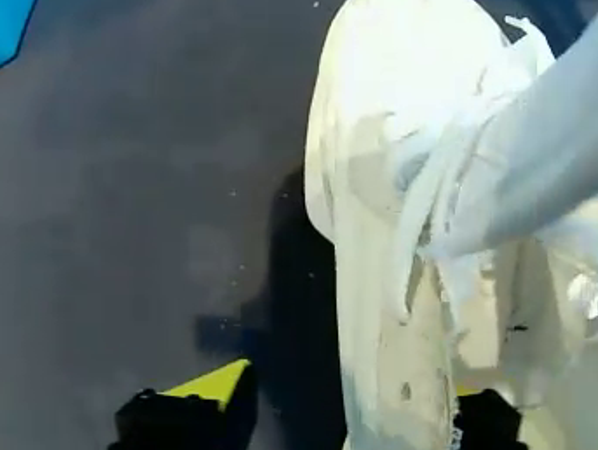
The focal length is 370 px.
- What's the depth of the spot at pixel (210, 112) in this frame? In inches, please. No need to be exact.
- 7 inches
- Estimate how far from the lens the spot at pixel (40, 208) is. In inches, please. No need to be exact.
- 7 inches
- I wonder if the spot at pixel (124, 6) is further away from the camera than the spot at pixel (557, 35).
- Yep
- So is the spot at pixel (222, 185) further from the camera than 3.2 inches, would you say?
- Yep
- Estimate how far from the lens the spot at pixel (13, 278) is. In inches, please. No need to be exact.
- 7 inches
- What distance is there between the spot at pixel (210, 112) and the spot at pixel (40, 208)? In inches, please. No need to be exact.
- 5 inches
- In this image, is the spot at pixel (213, 194) over 3 inches away from the camera?
- Yep
